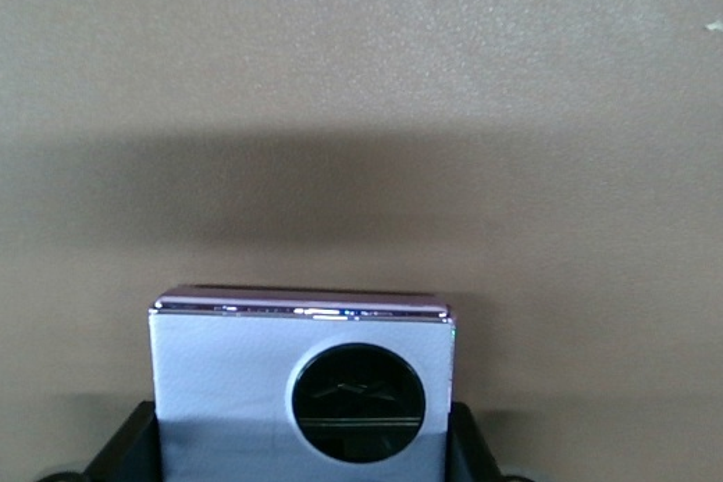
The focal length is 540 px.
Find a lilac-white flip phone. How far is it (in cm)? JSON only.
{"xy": [305, 416], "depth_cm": 13.0}
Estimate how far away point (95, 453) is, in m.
0.158
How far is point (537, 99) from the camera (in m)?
0.127
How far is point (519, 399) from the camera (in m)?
0.144
